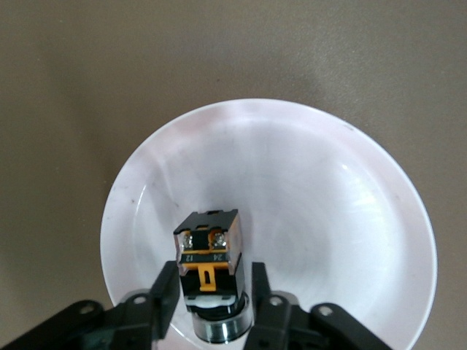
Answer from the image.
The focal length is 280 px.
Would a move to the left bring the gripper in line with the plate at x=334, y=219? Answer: No.
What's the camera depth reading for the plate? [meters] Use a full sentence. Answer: The range from the camera to the plate is 0.157 m.
